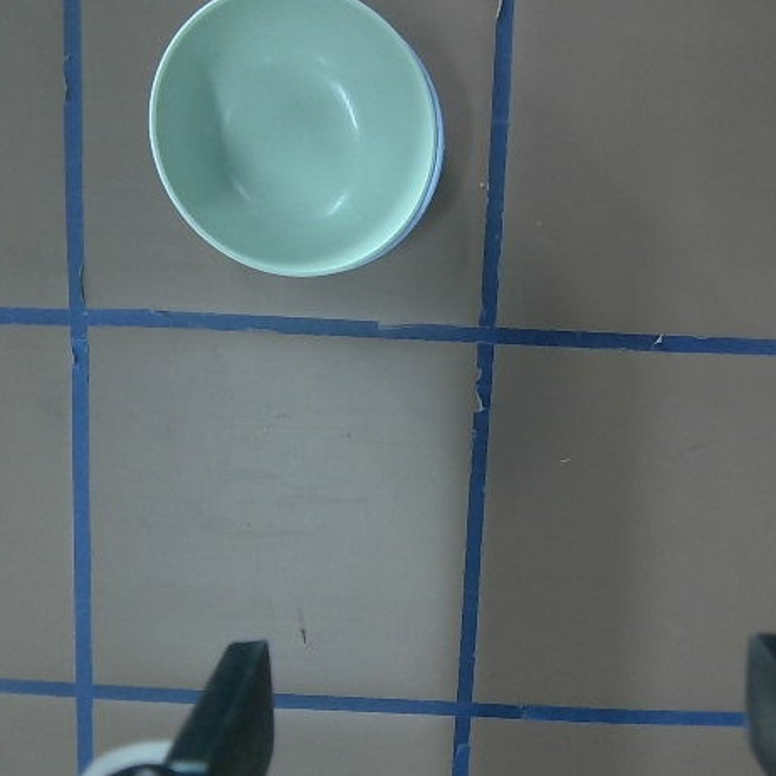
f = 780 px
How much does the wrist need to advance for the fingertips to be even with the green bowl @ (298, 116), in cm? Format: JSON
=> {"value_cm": 29.2}
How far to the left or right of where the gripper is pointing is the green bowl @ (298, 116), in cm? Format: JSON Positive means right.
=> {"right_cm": -9.5}
